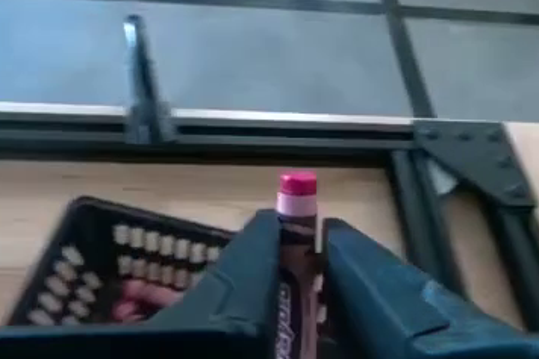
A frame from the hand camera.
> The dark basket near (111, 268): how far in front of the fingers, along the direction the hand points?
0.103 m
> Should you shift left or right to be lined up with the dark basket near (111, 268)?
left
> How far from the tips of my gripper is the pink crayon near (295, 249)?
0.010 m
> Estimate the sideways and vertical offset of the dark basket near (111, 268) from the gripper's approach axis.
left by 0.083 m, down by 0.080 m
